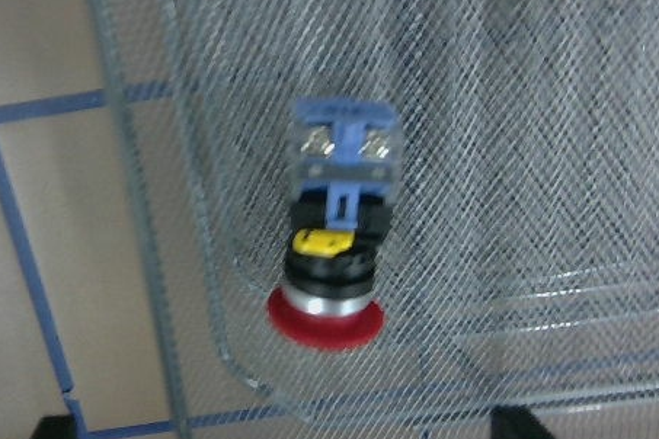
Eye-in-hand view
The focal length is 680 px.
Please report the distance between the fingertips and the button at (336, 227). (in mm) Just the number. 140
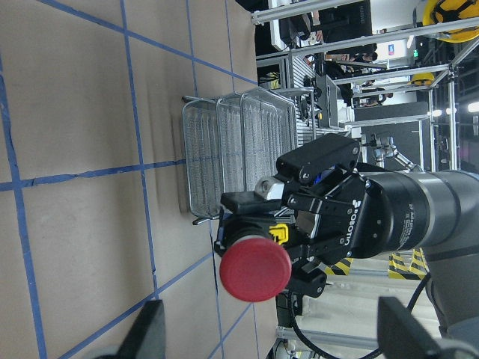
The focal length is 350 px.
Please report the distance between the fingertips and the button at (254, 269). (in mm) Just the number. 55
